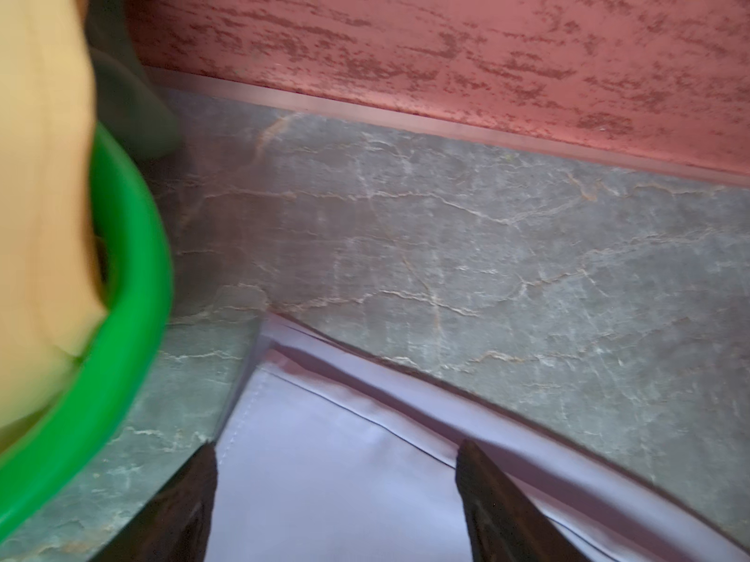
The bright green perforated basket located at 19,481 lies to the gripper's left.
